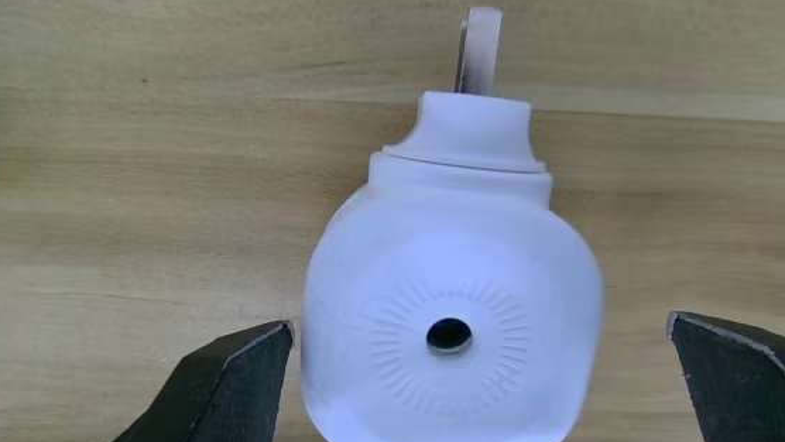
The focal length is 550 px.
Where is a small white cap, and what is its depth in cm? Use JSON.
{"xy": [462, 130], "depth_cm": 8.8}
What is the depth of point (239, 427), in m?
0.078
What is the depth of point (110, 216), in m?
0.121
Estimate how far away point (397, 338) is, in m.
0.091
